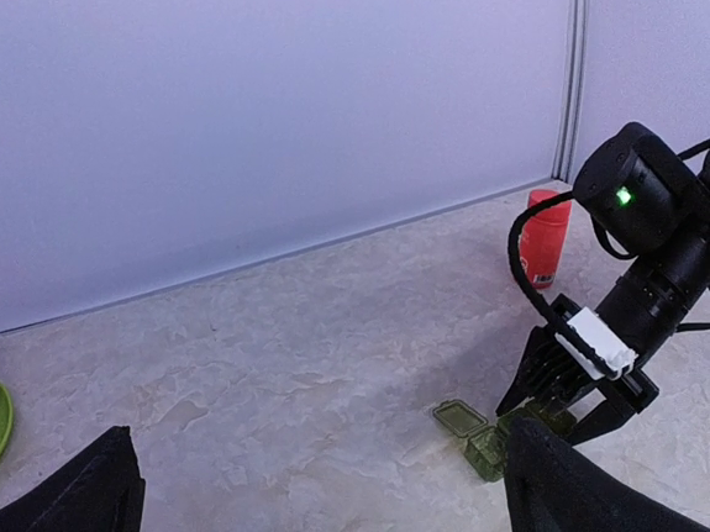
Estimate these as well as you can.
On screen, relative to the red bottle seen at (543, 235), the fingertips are lower.
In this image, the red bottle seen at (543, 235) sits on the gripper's right.
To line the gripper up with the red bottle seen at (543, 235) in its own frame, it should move 10.0 inches right and 4.2 inches down.
